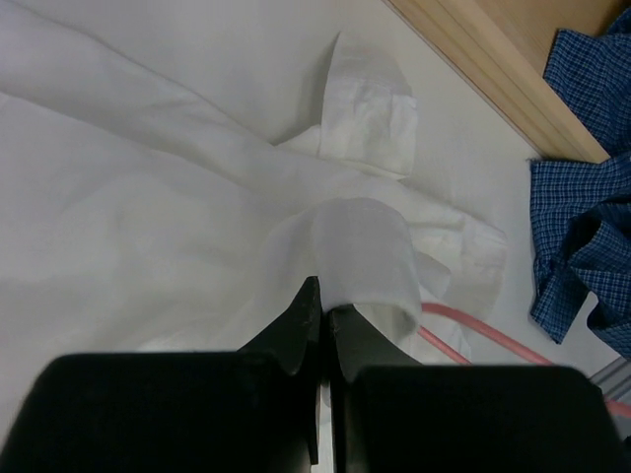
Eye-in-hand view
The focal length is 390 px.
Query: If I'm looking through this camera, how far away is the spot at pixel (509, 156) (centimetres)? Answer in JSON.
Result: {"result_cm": 41.3}
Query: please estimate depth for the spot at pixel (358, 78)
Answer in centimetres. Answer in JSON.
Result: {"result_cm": 31.0}
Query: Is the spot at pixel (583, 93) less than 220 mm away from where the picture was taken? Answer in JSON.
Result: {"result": false}
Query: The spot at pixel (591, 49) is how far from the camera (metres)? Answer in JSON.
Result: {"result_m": 0.418}
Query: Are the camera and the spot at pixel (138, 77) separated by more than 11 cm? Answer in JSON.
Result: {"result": true}
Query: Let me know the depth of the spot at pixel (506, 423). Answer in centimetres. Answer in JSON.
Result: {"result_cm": 3.1}
